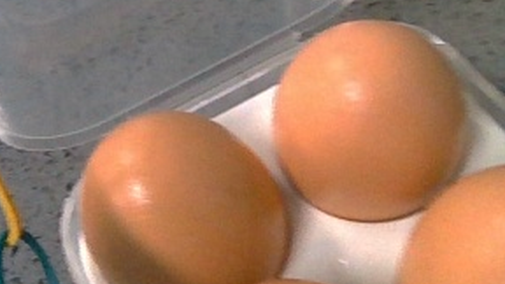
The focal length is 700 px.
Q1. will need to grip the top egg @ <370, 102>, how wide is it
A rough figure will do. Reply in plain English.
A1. The physical width of the top egg @ <370, 102> comes out to 4 centimetres.

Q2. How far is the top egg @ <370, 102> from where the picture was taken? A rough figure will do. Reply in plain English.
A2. The distance between the lens and the top egg @ <370, 102> is 14 centimetres.

